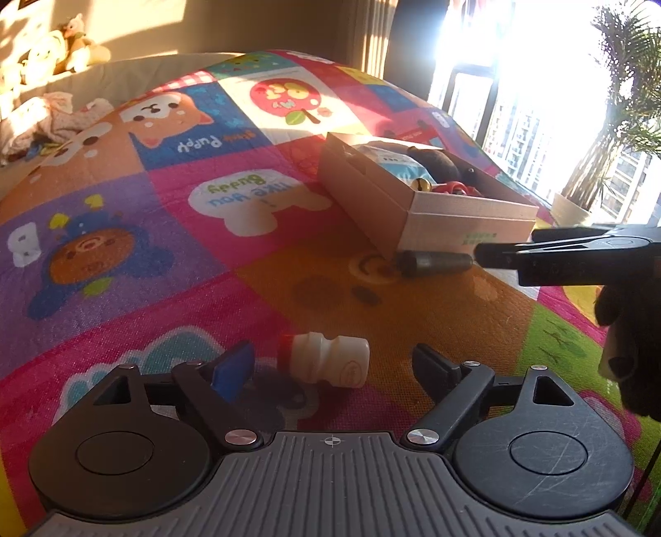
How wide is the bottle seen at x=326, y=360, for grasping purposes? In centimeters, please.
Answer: 2.2 centimeters
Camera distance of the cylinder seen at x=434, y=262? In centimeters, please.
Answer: 24.4 centimeters
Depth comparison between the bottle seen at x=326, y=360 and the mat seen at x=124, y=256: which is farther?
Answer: The mat
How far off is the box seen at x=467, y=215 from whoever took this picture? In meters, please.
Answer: 0.252 meters
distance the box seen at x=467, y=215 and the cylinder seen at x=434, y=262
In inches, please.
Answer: 2.2 inches
